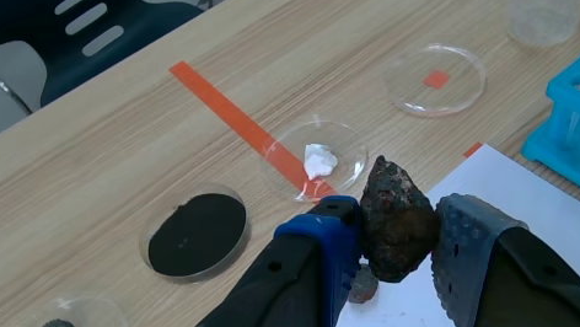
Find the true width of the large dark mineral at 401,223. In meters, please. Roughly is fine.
0.02 m.

